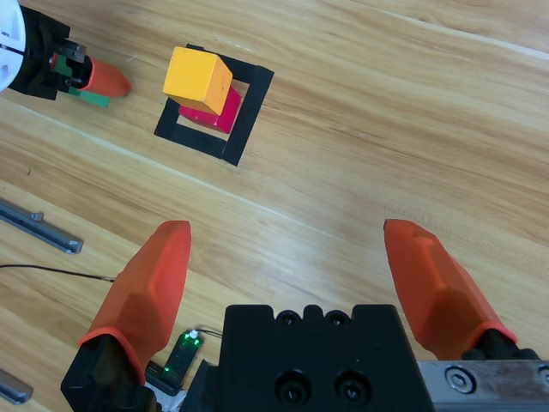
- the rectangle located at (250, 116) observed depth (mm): 344
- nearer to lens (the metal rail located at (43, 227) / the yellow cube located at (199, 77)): yellow cube
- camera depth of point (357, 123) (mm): 323
